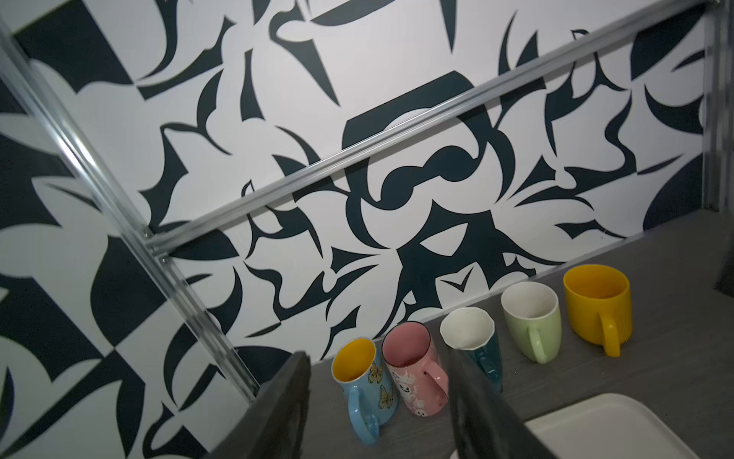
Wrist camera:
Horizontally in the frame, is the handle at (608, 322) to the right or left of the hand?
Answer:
right
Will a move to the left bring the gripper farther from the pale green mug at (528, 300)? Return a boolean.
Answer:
True
